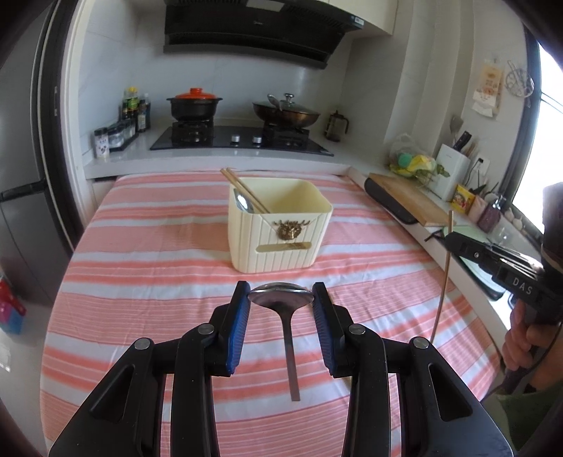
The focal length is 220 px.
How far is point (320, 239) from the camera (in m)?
0.378
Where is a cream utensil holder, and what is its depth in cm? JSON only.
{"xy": [284, 238], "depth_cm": 34.8}
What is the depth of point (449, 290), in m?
0.413
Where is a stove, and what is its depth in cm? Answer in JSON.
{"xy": [184, 135], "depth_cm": 78.2}
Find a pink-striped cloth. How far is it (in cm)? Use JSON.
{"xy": [151, 270], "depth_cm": 33.2}
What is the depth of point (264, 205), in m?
0.414
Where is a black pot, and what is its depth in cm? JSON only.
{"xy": [186, 110], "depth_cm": 73.5}
